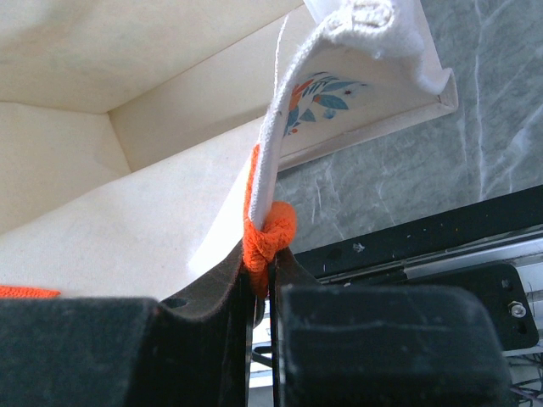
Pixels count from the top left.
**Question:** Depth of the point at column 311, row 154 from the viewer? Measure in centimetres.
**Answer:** 30.7 centimetres.

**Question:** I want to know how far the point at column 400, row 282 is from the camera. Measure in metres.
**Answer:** 0.294 metres.

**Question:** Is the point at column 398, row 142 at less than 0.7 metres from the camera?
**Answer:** Yes.

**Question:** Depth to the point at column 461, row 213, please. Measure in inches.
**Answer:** 10.9 inches.

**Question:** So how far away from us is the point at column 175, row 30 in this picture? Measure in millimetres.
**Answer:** 273 millimetres.

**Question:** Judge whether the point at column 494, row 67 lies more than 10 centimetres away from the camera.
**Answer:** Yes.

